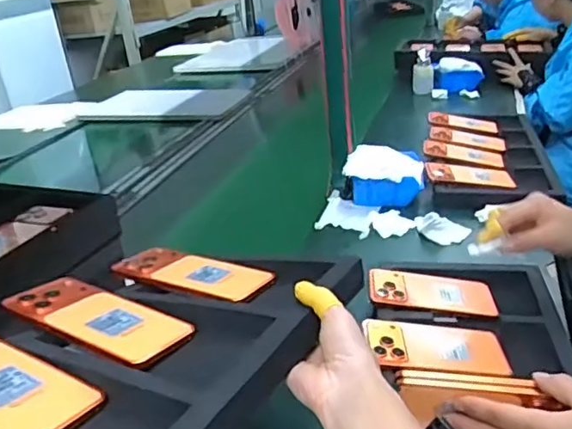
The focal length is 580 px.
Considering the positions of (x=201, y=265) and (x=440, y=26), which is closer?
(x=201, y=265)

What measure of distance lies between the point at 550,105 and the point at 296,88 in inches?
50.70

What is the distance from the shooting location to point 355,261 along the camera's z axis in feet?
1.854

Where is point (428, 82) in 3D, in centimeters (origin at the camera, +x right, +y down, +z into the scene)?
(39.0, -36.2, 155.6)

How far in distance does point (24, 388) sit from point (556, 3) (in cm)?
137.3

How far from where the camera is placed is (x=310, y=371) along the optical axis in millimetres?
437

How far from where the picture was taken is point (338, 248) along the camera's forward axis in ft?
3.123

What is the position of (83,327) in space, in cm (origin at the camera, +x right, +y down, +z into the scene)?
(-17.0, 9.4, 48.8)

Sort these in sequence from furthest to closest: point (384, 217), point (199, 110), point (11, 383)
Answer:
1. point (199, 110)
2. point (384, 217)
3. point (11, 383)

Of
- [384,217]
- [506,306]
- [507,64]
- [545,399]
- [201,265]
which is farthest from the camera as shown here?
[507,64]

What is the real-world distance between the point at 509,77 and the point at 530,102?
0.085m

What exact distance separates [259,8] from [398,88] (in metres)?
1.358

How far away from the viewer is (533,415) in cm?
48.2

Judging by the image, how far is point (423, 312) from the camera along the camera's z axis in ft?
2.404

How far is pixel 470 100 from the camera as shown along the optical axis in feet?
4.969

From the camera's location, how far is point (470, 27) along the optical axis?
200.6 cm

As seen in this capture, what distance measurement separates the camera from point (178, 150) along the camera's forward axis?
4.798 feet

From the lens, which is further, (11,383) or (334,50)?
(334,50)

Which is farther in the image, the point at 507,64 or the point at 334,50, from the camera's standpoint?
the point at 507,64

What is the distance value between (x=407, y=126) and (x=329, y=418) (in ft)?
3.691

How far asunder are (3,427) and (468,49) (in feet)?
4.810

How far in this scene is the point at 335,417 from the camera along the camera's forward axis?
0.403 m

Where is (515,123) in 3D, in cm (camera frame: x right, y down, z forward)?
(49.8, -19.8, 123.5)
